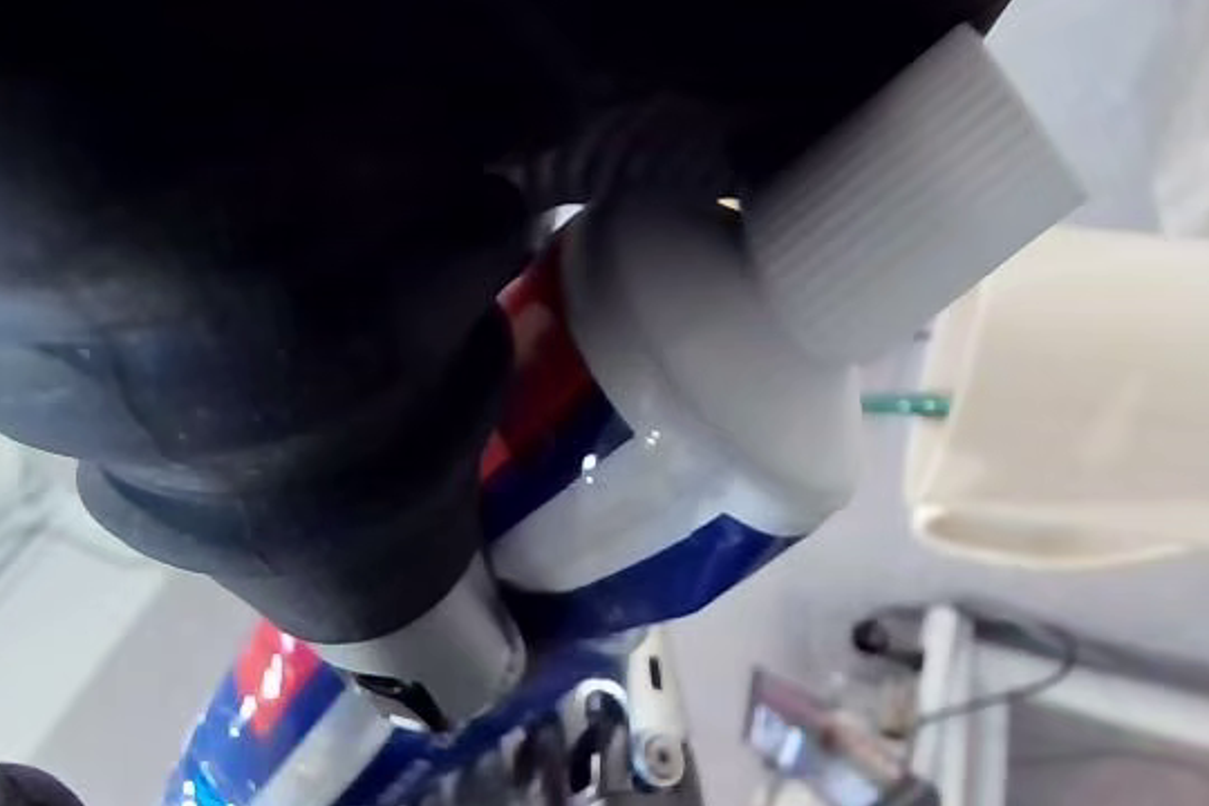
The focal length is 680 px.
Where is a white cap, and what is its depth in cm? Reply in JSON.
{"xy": [941, 177], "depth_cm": 6.8}
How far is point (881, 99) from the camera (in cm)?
6.6
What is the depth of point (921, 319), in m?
0.073
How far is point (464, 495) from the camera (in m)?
0.078
